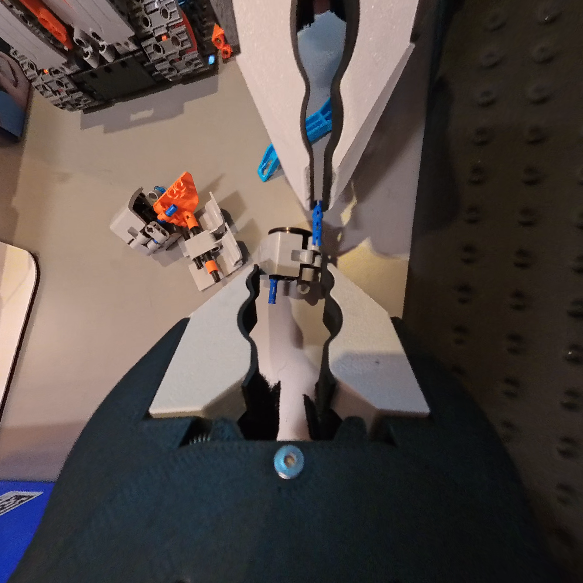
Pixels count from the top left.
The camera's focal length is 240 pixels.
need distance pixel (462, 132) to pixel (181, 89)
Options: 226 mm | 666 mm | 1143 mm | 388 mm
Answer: 226 mm
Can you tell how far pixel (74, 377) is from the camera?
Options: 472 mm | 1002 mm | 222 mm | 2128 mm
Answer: 222 mm
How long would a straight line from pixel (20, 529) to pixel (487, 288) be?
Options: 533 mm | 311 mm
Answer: 311 mm
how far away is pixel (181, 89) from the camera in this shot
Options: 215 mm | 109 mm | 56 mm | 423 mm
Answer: 215 mm
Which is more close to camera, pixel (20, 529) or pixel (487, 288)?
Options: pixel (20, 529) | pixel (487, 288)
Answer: pixel (487, 288)
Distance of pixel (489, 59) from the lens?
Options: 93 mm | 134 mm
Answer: 134 mm
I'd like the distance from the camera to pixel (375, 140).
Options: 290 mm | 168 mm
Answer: 168 mm
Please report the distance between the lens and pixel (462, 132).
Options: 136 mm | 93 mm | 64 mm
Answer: 136 mm
